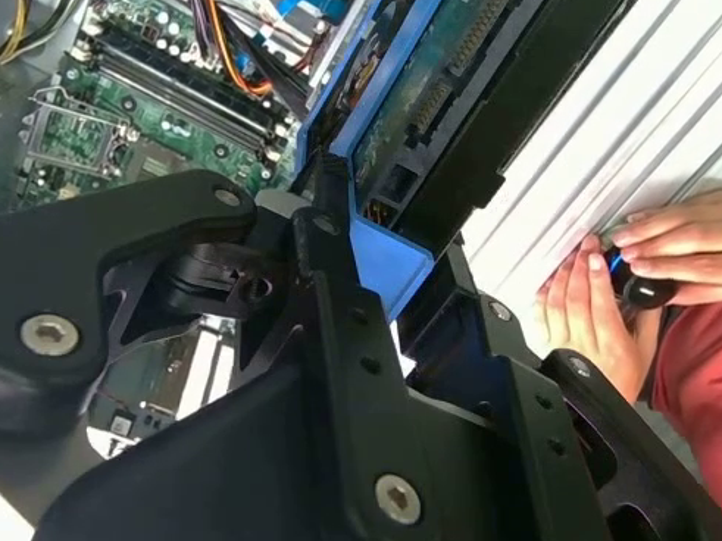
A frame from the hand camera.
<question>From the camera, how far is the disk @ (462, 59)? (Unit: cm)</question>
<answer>11.5 cm</answer>
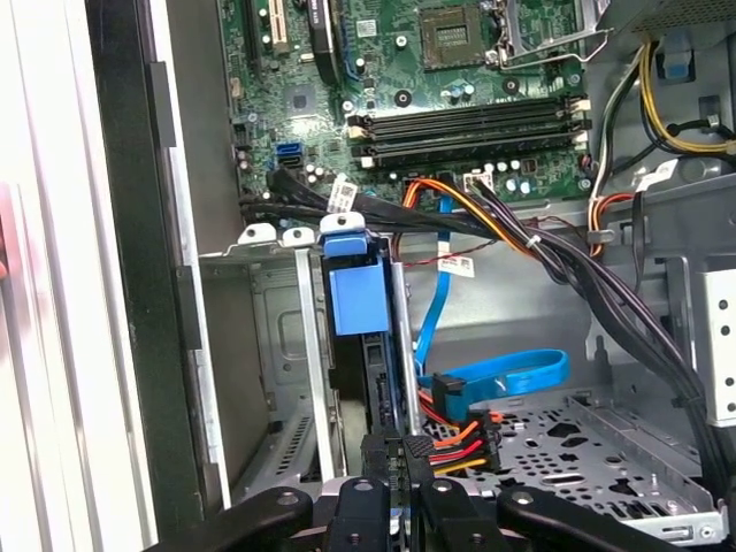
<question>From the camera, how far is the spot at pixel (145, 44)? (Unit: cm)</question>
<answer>16.5 cm</answer>
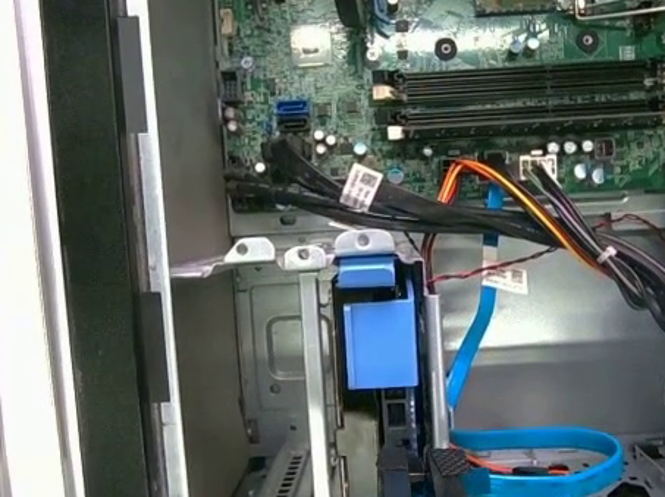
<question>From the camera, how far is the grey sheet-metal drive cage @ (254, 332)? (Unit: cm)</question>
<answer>33.6 cm</answer>
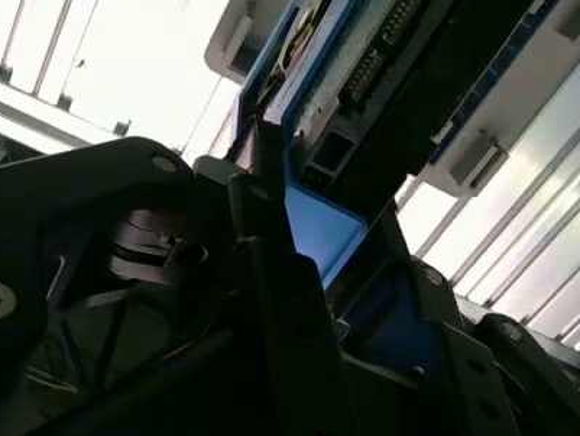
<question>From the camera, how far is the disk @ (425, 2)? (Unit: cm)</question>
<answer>11.3 cm</answer>
